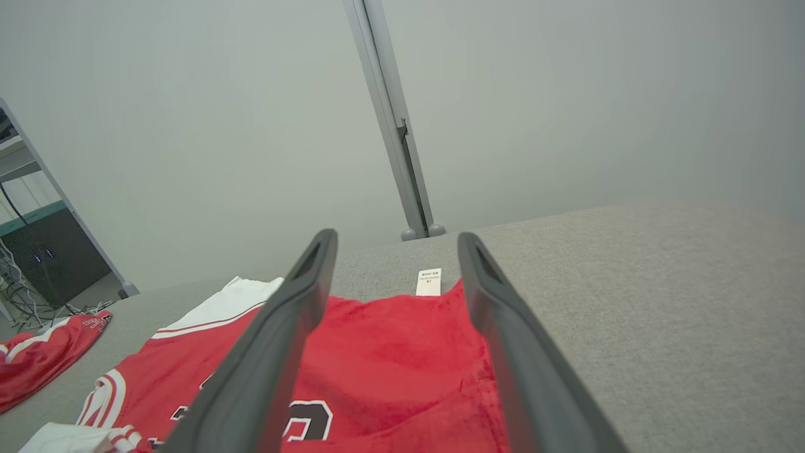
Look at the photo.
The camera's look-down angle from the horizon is 24 degrees.
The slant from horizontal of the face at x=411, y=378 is 19 degrees.
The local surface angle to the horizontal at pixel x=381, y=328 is 5 degrees.
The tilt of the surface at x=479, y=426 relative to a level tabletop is 34 degrees.
